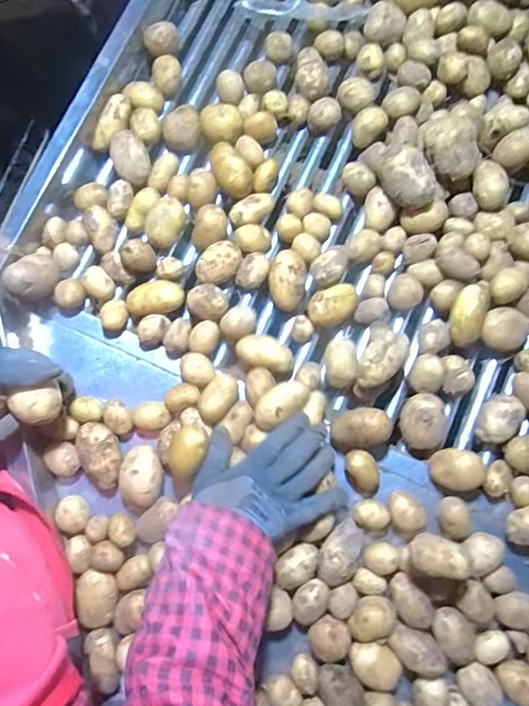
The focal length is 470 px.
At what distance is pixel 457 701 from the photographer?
0.499m

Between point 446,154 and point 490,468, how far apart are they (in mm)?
370

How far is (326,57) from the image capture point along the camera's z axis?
0.636 metres

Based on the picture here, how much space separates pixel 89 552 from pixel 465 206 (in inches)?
23.96

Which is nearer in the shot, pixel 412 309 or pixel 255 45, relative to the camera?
pixel 412 309

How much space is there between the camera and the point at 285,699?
49.2 centimetres

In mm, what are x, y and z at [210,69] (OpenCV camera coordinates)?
(-76, -403, 665)

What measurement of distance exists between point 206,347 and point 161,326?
0.060 metres

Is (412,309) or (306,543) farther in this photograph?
(412,309)

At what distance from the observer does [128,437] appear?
56.8 cm

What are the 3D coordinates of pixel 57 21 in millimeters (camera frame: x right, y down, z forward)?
(-434, -696, 979)

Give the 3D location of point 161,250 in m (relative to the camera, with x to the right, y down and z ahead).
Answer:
(-0.133, -0.132, 0.603)

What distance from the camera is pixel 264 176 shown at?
0.597 metres

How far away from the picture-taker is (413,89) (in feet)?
1.971

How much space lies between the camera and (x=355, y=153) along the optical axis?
2.039 feet

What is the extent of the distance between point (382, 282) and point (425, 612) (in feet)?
1.236

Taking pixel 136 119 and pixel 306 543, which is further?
pixel 136 119

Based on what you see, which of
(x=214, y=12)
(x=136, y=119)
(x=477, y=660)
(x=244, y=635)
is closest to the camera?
(x=244, y=635)

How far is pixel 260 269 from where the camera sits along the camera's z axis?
56.9 cm

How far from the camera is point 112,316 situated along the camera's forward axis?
572mm

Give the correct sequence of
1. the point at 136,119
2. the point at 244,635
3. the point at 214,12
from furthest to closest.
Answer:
1. the point at 214,12
2. the point at 136,119
3. the point at 244,635

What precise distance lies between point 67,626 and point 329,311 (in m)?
0.420

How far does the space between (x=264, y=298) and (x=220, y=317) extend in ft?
0.210
